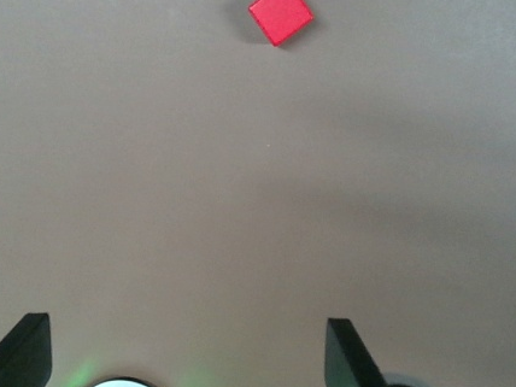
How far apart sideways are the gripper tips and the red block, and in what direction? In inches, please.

2.9 to the right

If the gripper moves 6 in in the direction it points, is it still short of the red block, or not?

yep

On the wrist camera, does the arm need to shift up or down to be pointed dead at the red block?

up

